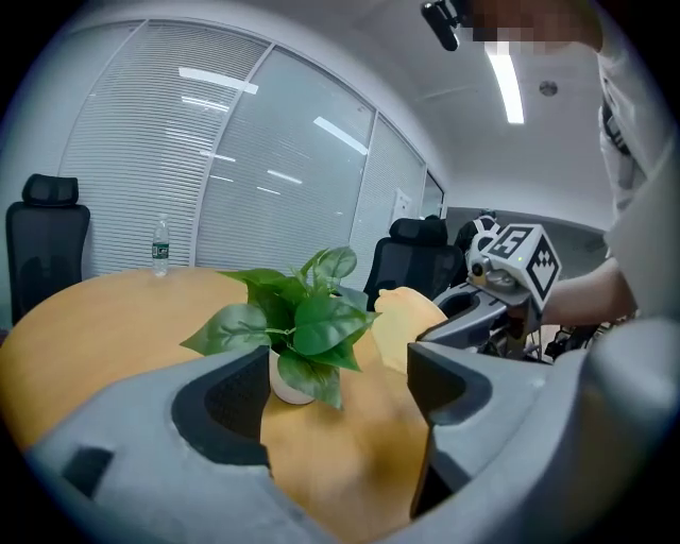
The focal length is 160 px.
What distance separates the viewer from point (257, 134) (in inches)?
28.88

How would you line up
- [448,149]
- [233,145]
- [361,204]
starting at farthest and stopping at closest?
[448,149] > [361,204] > [233,145]

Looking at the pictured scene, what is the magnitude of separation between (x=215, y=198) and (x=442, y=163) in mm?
3187

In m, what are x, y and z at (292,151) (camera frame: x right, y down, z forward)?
(-0.315, -0.773, 0.890)

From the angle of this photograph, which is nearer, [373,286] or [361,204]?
[373,286]

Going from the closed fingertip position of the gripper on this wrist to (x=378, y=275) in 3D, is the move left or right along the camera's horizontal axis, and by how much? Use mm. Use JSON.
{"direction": "right", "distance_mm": 224}

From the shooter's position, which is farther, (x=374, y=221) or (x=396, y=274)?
(x=374, y=221)

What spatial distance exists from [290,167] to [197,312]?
98.1 cm

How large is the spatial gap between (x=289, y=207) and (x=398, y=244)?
73.3cm

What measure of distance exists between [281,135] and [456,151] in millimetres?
3415

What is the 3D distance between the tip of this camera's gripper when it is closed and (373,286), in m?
0.881

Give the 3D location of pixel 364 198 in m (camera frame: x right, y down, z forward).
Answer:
(0.216, -0.635, 1.356)

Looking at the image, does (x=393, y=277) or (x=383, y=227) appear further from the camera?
(x=383, y=227)

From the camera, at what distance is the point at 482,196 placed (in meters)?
2.105

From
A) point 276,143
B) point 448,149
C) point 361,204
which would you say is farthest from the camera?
point 448,149

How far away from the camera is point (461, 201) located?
93.41 inches

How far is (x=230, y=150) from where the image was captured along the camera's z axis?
2.220 ft

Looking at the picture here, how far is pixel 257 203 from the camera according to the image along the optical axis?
860 millimetres

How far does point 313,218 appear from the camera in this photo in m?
1.112

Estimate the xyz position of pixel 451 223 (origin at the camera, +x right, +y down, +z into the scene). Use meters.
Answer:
(1.995, -0.825, 2.517)

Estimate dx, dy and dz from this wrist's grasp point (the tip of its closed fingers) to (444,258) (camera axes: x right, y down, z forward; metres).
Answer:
(0.493, -0.104, 0.586)

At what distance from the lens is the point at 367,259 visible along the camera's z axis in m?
1.556

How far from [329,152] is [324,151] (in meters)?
0.047

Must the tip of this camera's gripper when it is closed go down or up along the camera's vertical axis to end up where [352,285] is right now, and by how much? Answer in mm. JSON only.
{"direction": "down", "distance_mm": 101}

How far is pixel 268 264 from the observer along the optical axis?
3.253 feet

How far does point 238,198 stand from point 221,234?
9.00 inches

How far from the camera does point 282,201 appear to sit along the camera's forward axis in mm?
945
